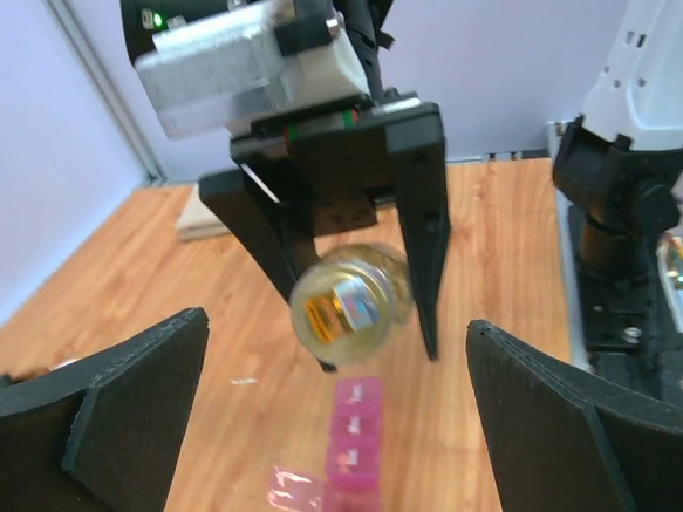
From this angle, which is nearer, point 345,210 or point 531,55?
point 345,210

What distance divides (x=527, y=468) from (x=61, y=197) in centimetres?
83.1

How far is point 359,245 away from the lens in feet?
0.724

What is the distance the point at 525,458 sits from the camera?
0.326ft

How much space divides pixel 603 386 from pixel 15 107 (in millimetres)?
835

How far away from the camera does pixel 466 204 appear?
1.896 feet

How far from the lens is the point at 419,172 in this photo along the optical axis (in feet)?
0.583

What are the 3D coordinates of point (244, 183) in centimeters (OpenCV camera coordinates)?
(-3.9, -2.9, 18.1)

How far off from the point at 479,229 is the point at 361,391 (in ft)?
0.846

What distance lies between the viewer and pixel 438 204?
0.191 meters

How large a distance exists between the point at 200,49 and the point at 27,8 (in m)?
0.794

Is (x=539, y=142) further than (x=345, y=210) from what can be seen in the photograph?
Yes

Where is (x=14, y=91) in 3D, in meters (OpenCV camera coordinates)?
(-0.488, -0.245, 0.676)

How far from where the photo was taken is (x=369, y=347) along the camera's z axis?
0.561 ft

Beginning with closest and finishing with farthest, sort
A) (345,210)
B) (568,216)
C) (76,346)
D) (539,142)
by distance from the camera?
(345,210) → (568,216) → (76,346) → (539,142)

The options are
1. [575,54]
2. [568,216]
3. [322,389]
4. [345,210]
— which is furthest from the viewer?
[575,54]

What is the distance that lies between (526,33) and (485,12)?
0.062 metres

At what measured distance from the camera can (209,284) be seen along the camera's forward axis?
22.83 inches

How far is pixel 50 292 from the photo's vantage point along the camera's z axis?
2.152 feet

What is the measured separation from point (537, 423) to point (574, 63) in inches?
26.05

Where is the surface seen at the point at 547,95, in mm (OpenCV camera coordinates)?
(293, -228, 654)

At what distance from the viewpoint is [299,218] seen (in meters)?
0.238
